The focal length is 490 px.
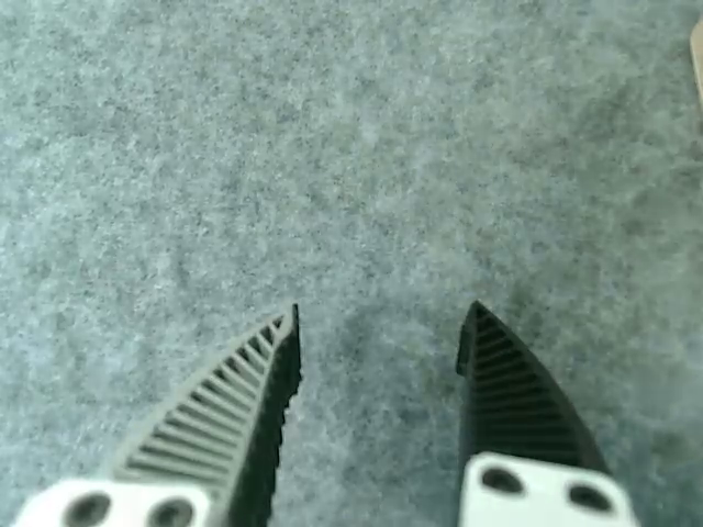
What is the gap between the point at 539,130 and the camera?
0.471 ft

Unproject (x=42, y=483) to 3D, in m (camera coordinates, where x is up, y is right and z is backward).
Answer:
(-0.063, -0.088, -0.141)

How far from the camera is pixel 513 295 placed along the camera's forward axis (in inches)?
5.37

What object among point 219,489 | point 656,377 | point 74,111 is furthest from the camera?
point 74,111

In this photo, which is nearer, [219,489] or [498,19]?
[219,489]

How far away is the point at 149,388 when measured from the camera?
144 mm

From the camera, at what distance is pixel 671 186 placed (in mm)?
136

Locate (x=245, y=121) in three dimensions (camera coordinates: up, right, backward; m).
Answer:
(0.045, -0.033, -0.155)

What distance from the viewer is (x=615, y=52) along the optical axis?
144 millimetres

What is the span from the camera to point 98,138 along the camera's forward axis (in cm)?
16.0

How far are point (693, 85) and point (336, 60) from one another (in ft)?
0.340

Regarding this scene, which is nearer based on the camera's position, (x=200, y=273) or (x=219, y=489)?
(x=219, y=489)

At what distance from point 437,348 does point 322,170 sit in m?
0.062

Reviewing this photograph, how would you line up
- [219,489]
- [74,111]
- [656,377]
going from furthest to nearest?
[74,111] > [656,377] > [219,489]

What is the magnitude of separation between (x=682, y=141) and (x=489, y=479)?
0.118 meters

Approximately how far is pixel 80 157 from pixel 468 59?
0.125 m

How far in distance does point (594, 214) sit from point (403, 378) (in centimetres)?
7.0

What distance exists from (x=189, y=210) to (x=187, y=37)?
0.191 feet

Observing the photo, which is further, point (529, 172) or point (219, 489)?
point (529, 172)

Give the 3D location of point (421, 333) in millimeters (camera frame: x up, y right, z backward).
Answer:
(-19, 19, -138)

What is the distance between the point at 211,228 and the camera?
15.0cm

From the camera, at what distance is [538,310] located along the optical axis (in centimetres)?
13.5

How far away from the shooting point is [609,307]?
0.438ft
